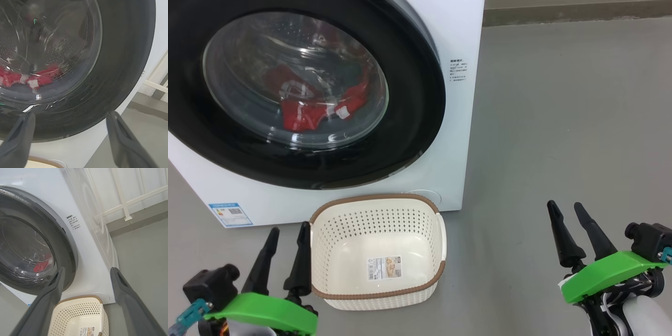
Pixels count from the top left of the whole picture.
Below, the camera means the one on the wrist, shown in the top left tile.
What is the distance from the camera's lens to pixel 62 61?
46.6 centimetres

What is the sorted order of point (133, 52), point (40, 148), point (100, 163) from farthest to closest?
1. point (100, 163)
2. point (40, 148)
3. point (133, 52)

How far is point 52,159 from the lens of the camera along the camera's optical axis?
550 millimetres

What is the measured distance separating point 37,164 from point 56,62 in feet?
1.02

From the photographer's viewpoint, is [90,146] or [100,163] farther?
[100,163]

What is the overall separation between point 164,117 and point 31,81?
5.032 feet

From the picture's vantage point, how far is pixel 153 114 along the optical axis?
166.6 cm

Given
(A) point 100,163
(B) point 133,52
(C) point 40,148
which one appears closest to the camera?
(B) point 133,52

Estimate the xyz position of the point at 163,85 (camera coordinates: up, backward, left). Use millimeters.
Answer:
(-14, -1760, -754)

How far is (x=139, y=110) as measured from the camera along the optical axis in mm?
1627

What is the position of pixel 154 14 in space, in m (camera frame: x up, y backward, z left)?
(0.125, -0.345, -0.127)

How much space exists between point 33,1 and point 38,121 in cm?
27.3

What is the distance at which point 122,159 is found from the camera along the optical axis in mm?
77

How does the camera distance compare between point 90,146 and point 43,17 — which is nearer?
point 43,17

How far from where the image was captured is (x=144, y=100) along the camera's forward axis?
171.1 cm

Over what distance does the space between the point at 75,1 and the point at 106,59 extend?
5.30 inches

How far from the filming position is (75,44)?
0.44 metres

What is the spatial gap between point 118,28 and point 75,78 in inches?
6.15

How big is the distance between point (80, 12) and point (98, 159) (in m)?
0.70

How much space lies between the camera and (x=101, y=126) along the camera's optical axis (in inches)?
20.56

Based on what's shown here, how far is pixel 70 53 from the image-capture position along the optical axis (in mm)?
452

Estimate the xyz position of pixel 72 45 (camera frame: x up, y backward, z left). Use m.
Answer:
(0.091, -0.443, 0.028)
